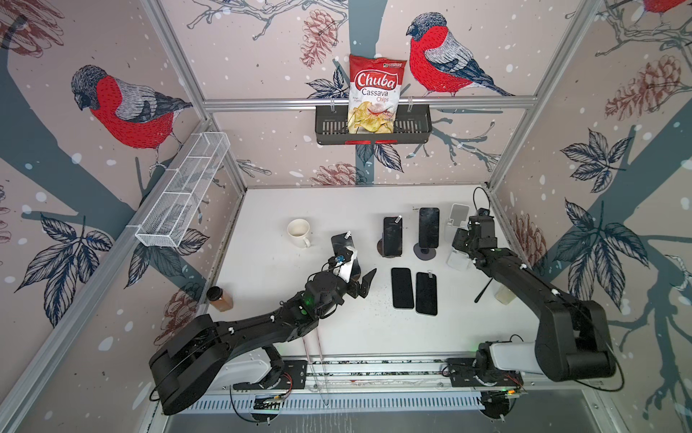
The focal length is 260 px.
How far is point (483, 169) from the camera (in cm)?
121.8
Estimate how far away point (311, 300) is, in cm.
60.6
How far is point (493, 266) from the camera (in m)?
0.618
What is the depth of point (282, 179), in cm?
124.5
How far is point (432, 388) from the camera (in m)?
0.726
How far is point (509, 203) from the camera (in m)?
1.152
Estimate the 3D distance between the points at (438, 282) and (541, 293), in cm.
45.6
